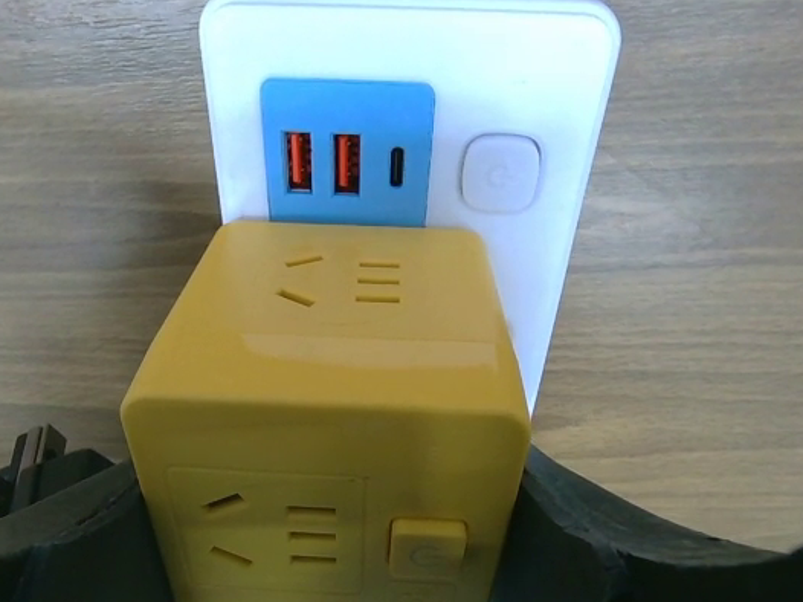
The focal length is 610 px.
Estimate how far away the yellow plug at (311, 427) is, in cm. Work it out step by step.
True span ≈ 5.9 cm
Edges: (122, 420), (529, 436)
Span in the image = sqrt((529 - 122)^2 + (436 - 420)^2) = 407 px
Distance from the camera = focal length * true span / span in the image = 610 * 5.9 / 407 = 8.8 cm
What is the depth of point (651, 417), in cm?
19.4
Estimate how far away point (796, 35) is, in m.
0.13
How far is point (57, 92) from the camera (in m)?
0.16
